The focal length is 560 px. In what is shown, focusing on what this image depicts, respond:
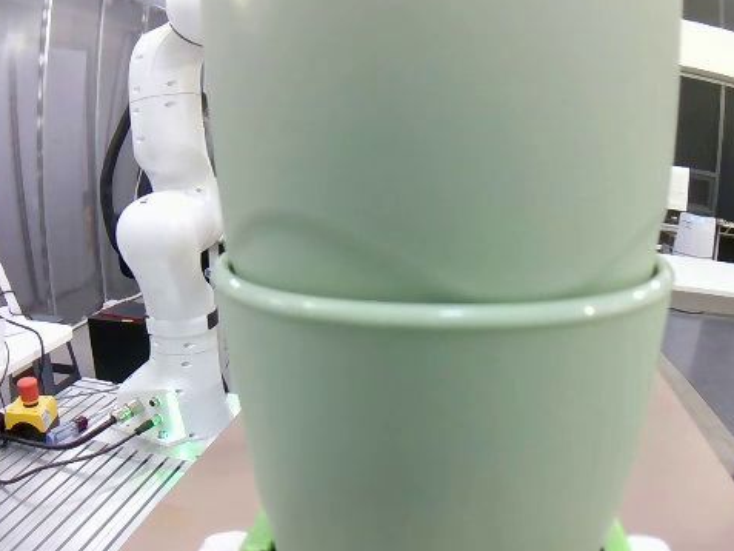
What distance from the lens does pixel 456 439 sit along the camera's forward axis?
6.5 centimetres

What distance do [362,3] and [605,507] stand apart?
3.11 inches

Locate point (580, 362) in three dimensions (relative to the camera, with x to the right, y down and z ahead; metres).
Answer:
(0.026, 0.010, 0.063)

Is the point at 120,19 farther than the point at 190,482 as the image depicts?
Yes

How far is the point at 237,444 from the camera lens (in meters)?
0.609

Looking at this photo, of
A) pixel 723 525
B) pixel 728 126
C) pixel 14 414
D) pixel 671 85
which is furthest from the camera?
pixel 728 126

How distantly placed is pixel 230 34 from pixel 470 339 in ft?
0.156

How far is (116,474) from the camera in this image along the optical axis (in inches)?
29.47

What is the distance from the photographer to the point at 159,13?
14.513 feet

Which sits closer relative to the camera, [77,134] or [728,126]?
[77,134]

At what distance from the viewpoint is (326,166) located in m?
0.062

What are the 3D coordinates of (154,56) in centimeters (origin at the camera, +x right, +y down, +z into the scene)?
(-30.9, -32.2, 72.5)

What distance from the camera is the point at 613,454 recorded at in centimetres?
7.2

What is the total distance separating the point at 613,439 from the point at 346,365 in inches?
1.56

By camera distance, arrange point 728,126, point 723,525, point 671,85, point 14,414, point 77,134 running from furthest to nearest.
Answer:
point 728,126, point 77,134, point 14,414, point 723,525, point 671,85

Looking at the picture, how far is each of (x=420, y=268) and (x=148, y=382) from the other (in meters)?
0.886

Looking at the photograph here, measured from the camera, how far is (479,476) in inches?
2.62

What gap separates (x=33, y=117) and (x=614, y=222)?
3931mm

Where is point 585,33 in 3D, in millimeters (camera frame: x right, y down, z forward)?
(23, -27, 54)

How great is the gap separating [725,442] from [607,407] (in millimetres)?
2892

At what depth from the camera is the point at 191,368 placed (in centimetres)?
84.4

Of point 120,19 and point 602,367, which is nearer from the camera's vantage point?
point 602,367

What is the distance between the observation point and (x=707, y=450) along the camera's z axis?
1.906 feet
